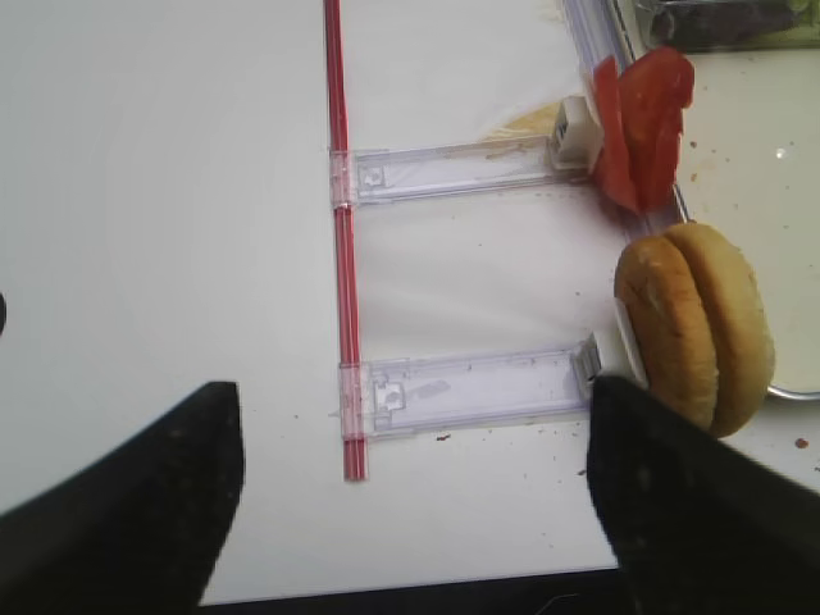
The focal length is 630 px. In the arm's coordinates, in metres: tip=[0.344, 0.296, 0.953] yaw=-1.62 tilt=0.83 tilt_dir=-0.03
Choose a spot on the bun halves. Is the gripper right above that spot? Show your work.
Bun halves: pixel (698, 327)
Spot straight below the gripper: (420, 518)
Offset right in the image ~ 0.104 m
Offset up in the image ~ 0.056 m
Image right, in the arm's axes = (cos(yaw), sin(yaw)) = (cos(-1.62), sin(-1.62)) = (-0.049, -0.999)
Image up, in the arm's axes = (-sin(yaw), cos(yaw)) = (0.999, -0.049)
Move = offset right * image right + offset up * image up = 0.104 * (-0.049, -0.999) + 0.056 * (0.999, -0.049) = (0.051, -0.107) m
Target = tip + move = (0.344, 0.296) + (0.051, -0.107) = (0.395, 0.189) m
Distance to move = sqrt(0.051**2 + (-0.107)**2) = 0.119 m
Lined up (within 0.02 m)? 0.119 >= 0.02, so no
